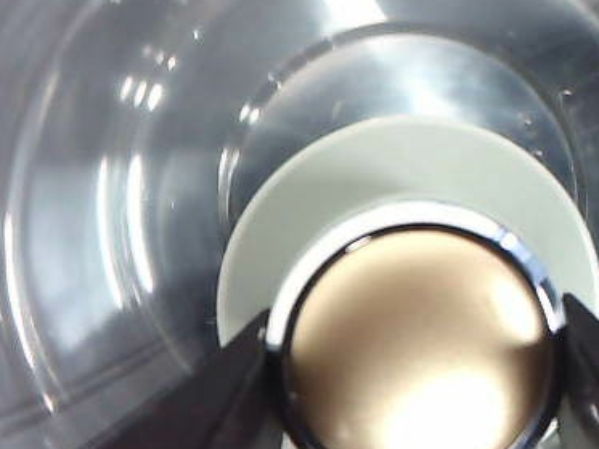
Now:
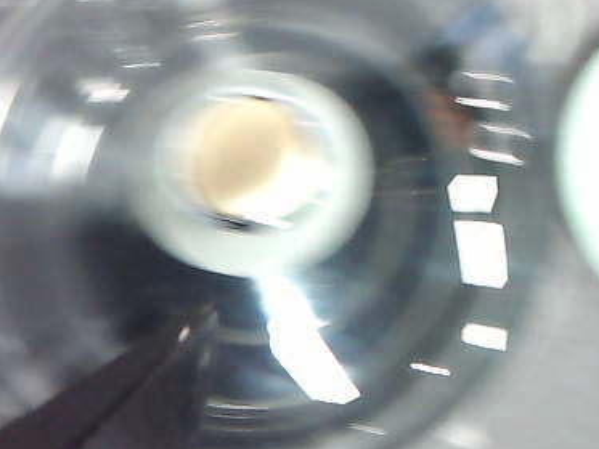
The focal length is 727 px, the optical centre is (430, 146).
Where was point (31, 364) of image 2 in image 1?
out of view
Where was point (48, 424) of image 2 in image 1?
on the gripper
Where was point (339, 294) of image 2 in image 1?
hidden
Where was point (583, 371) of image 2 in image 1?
out of view
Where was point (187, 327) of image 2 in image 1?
on the gripper
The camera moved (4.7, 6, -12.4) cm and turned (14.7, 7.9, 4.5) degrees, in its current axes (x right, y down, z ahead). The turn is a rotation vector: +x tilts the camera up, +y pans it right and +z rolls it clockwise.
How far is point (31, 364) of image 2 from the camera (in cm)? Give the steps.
Match in image 1: out of view, so can't triangulate
Depth ≈ 27.7 cm
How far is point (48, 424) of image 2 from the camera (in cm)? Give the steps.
Match in image 1: it moves with the camera, so can't triangulate
Depth ≈ 8.6 cm
